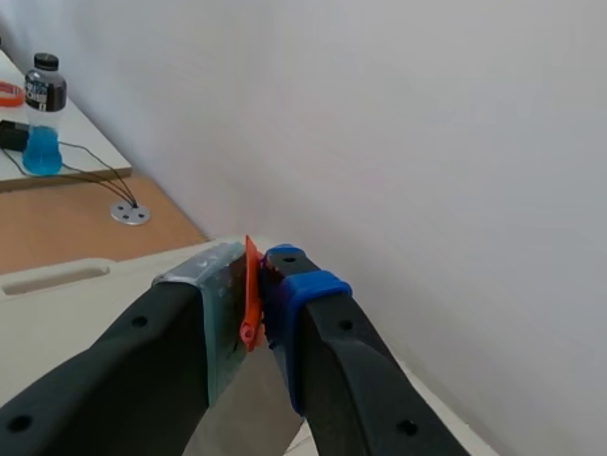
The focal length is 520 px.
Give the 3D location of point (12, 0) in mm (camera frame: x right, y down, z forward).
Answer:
(-796, -622, 1431)

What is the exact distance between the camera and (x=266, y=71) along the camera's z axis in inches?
31.94

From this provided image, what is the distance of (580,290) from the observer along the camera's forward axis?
0.546 meters

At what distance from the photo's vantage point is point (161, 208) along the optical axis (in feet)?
3.390

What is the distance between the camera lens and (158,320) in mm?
89

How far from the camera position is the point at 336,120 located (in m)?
0.734

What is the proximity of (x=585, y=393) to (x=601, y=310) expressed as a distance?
0.328ft

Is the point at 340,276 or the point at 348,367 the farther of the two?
the point at 340,276

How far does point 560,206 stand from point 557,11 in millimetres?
196

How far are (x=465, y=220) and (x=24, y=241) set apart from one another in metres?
0.690

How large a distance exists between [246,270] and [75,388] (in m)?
0.059

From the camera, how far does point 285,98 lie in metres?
0.794

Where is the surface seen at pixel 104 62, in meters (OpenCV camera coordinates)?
(-0.438, -0.364, 1.151)

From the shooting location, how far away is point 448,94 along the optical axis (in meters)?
0.612

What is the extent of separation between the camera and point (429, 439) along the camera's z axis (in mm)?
63

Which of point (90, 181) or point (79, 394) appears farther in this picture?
point (90, 181)

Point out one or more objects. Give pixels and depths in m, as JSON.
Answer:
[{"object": "orange handle", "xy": [250, 302], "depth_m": 0.123}]

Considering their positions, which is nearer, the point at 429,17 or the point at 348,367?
the point at 348,367
